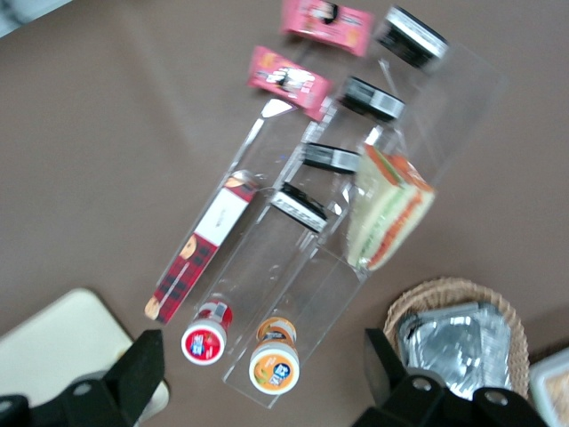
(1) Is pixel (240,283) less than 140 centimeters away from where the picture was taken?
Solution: yes
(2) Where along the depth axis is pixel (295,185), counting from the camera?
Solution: about 56.7 centimeters
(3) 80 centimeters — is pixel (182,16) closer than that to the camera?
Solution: yes
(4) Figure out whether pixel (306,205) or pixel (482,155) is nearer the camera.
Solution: pixel (306,205)
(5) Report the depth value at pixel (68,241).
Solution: about 59.1 centimeters
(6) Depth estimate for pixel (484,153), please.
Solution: about 55.5 centimeters
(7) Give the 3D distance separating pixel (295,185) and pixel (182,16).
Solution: about 31.9 centimeters
